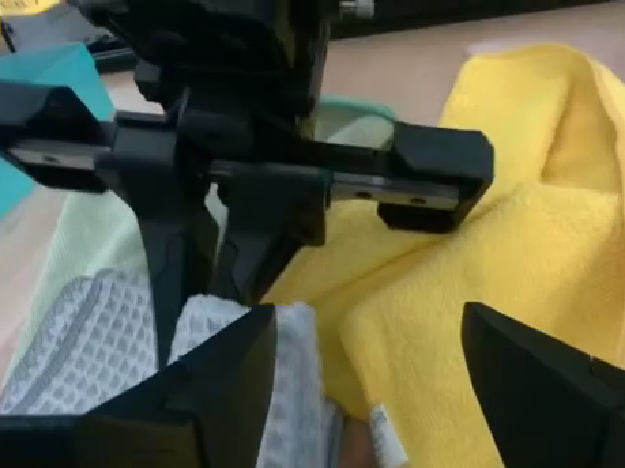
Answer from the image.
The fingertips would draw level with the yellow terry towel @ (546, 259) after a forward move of 56 millimeters.
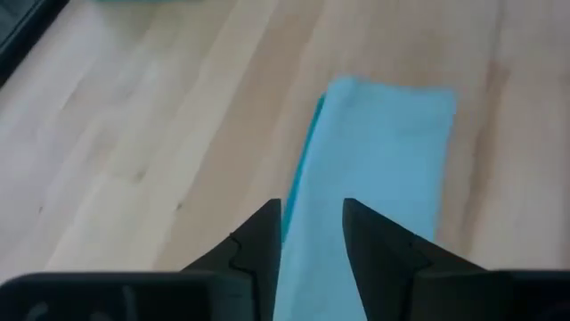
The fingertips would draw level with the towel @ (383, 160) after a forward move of 89 millimeters.
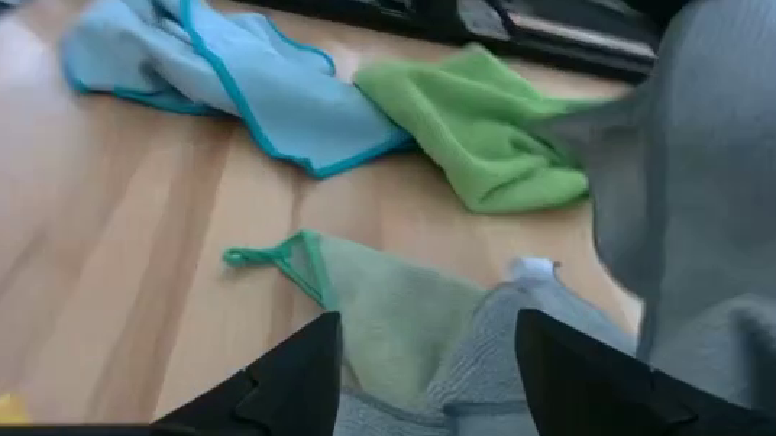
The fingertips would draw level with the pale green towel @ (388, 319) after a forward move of 86 millimeters.
